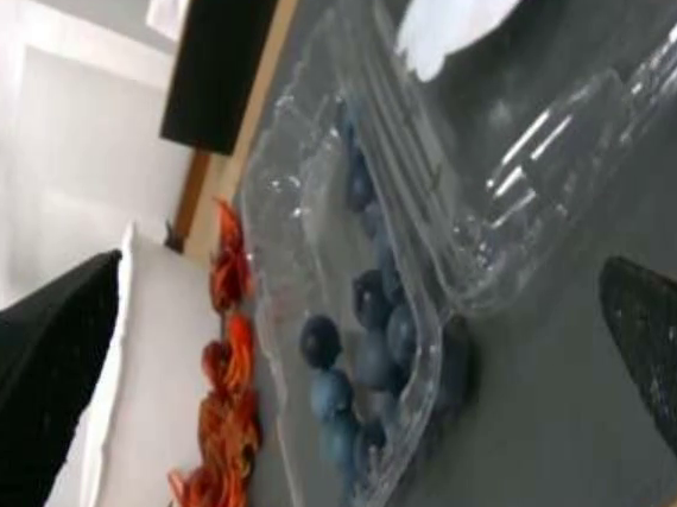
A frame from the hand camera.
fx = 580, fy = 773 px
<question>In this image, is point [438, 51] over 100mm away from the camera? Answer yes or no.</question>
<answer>Yes.</answer>
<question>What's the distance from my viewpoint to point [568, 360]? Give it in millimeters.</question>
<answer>Around 167mm.</answer>
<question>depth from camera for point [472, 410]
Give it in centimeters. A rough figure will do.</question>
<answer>Around 20cm.</answer>
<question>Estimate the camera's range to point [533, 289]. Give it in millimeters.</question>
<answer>Around 183mm.</answer>
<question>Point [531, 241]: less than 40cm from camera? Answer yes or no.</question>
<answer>Yes.</answer>
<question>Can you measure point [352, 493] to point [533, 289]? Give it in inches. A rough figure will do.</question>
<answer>Around 4in.</answer>
